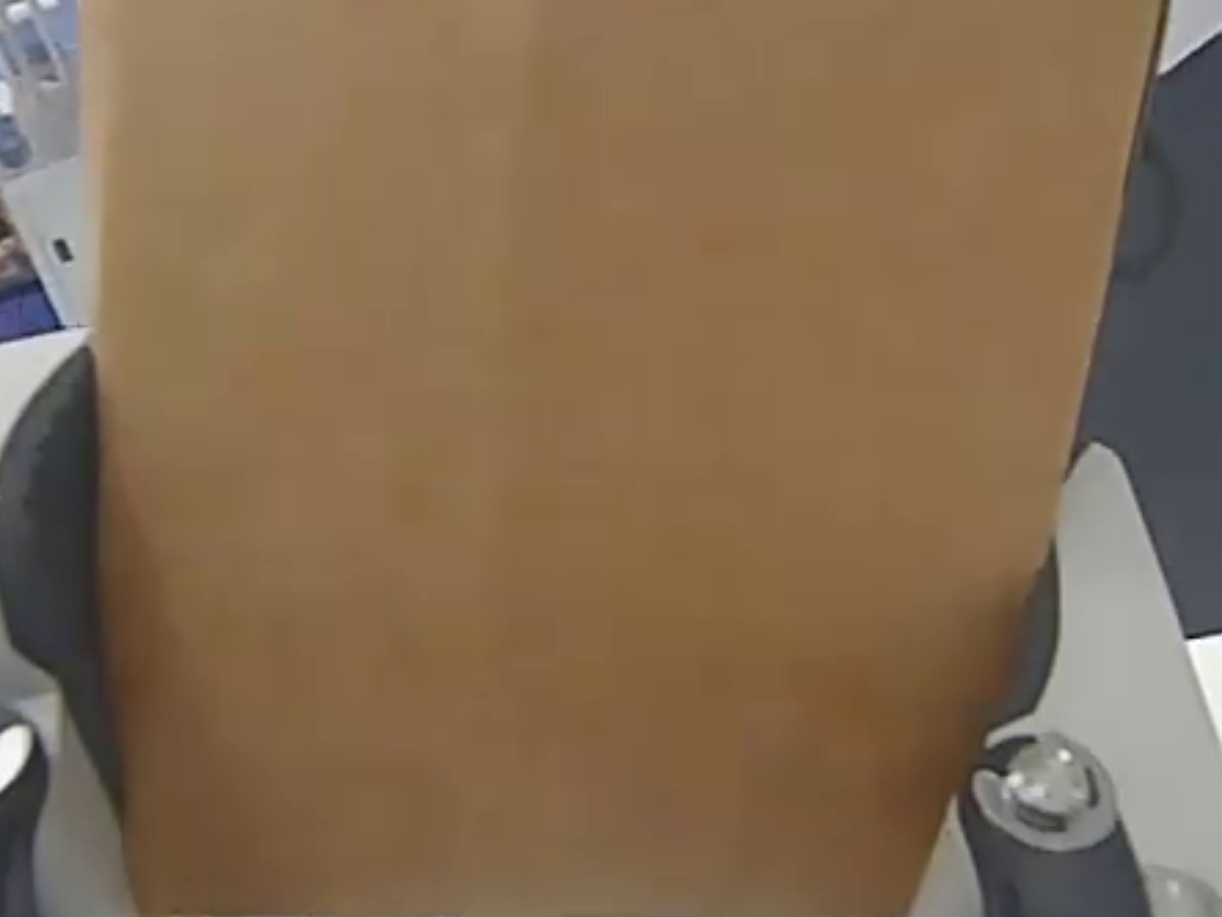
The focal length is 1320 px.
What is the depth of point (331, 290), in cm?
10.1
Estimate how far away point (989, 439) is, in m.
0.105
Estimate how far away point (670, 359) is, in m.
0.103
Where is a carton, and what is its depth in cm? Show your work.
Location: (606, 307)
Edge pixels: (92, 353), (1099, 324)
Span in the image = sqrt((1099 - 92)**2 + (353 - 324)**2) = 1007 px
Actual span ~ 7.9 cm
Depth = focal length * actual span / span in the image = 1320 * 7.9 / 1007 = 10.4 cm
